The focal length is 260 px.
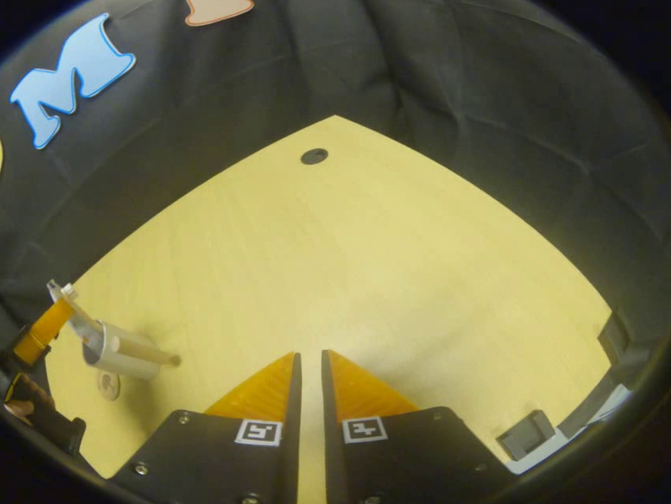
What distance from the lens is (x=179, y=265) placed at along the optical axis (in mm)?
389

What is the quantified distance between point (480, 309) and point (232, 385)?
313mm

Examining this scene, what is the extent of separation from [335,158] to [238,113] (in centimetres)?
30.9

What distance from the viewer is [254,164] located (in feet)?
1.78

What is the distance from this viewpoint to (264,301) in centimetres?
31.9

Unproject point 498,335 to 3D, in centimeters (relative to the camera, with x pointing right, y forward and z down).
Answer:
(18.9, 23.2, 10.8)

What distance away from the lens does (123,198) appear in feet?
1.54

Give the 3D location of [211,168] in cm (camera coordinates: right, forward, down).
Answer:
(-32.8, 58.7, -25.6)

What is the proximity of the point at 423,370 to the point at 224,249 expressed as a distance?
13.87 inches

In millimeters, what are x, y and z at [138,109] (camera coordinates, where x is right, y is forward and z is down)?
(-434, 352, -369)

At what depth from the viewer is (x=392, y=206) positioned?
378 mm

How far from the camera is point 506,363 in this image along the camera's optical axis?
8.27 inches

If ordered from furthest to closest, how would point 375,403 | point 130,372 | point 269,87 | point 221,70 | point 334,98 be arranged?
point 334,98 > point 269,87 > point 221,70 > point 130,372 > point 375,403

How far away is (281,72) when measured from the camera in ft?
1.65

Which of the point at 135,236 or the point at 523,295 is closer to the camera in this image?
the point at 523,295

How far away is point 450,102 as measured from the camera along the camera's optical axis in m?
0.59

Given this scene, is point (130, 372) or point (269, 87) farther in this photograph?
point (269, 87)

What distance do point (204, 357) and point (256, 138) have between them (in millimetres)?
614

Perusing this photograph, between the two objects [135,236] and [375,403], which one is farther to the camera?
[135,236]

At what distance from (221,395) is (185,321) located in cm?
14.0

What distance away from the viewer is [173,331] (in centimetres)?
31.0

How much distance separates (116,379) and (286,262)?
391mm

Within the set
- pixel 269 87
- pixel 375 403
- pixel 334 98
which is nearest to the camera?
pixel 375 403
